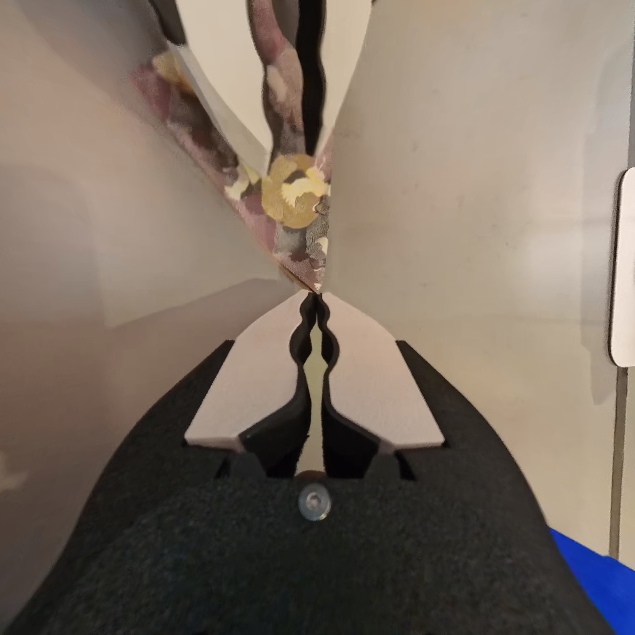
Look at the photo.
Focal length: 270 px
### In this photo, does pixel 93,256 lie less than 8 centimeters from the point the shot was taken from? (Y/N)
N

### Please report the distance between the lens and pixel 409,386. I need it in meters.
0.077 meters

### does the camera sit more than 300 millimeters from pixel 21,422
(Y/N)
N

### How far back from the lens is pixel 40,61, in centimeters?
11.6 centimeters

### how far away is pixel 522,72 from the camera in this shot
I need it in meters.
0.231 meters

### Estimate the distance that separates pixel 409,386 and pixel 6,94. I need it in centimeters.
19.8 centimeters

